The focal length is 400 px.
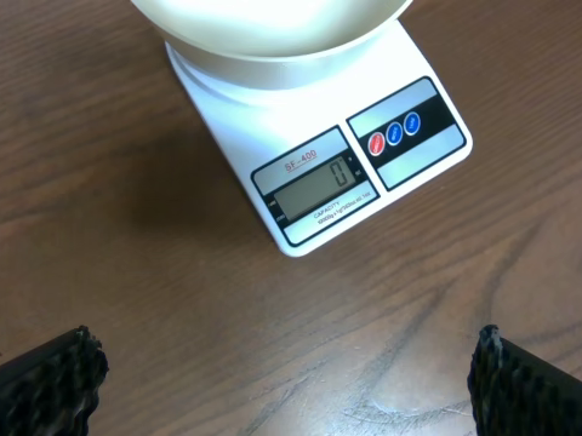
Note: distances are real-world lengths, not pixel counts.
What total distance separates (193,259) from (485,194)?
8.10 inches

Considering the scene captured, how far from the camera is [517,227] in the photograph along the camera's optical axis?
27.1cm

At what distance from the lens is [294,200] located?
0.25 m

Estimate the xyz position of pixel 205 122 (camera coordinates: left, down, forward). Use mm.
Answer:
(56, -62, 257)

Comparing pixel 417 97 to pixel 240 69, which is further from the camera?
pixel 417 97

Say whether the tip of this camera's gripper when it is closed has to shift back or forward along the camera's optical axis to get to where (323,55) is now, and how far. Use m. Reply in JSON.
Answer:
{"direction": "forward", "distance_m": 0.082}

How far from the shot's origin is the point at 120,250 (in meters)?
0.26

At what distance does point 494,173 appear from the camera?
27.8cm

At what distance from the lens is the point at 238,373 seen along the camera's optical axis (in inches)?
9.70

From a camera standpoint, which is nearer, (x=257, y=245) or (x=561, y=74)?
(x=257, y=245)

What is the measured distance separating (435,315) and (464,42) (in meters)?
0.20

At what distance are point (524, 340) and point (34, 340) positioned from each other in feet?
1.03

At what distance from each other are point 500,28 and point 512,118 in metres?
0.07

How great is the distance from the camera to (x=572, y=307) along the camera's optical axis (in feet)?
0.86

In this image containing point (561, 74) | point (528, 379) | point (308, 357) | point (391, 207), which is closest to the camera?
point (528, 379)

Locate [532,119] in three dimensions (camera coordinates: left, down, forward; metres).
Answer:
(-0.178, -0.073, 0.287)

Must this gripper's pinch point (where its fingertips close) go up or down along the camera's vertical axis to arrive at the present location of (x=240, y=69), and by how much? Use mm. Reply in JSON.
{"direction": "up", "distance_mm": 105}

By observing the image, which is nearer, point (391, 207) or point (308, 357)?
point (308, 357)

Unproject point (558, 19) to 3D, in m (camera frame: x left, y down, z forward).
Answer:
(-0.209, -0.155, 0.305)

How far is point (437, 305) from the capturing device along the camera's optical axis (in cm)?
25.9

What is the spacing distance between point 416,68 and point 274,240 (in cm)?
15.2

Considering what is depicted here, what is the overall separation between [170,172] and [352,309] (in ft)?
0.50

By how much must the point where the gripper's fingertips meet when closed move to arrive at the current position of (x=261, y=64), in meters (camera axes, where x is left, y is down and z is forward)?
(0.013, -0.104, 0.085)

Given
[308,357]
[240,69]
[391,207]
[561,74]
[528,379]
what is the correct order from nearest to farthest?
[528,379] → [240,69] → [308,357] → [391,207] → [561,74]

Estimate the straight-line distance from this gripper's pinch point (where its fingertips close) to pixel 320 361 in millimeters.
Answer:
166

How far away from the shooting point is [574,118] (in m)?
0.29

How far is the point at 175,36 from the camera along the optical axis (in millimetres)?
173
